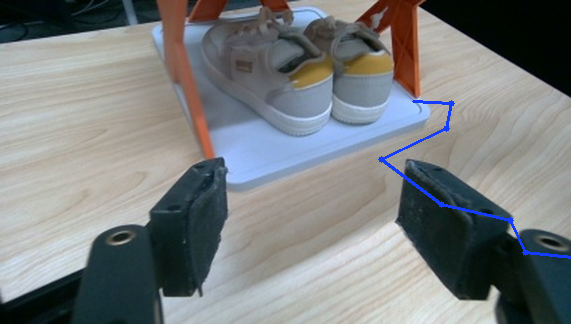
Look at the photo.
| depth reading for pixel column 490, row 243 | 7.0 cm |
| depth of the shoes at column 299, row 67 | 23.2 cm |
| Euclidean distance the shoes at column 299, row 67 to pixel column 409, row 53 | 15.5 cm |
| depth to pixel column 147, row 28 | 37.1 cm |
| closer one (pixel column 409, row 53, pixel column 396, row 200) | pixel column 396, row 200 |
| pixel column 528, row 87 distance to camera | 38.8 cm |
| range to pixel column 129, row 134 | 26.2 cm |
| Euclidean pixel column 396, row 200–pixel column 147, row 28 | 36.0 cm |
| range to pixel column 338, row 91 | 26.7 cm |
